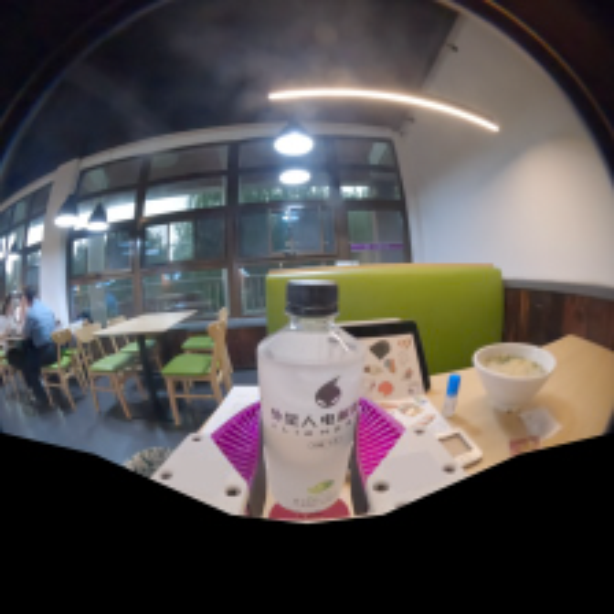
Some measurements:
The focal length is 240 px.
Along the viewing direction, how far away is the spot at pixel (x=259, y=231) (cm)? 282.2 centimetres
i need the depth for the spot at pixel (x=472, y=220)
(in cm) 154.8 centimetres
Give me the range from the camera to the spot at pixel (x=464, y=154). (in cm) 137.1 centimetres
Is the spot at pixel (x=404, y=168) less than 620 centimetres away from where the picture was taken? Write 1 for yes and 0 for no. 1
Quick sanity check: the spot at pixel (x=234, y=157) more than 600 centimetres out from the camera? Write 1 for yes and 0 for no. 0
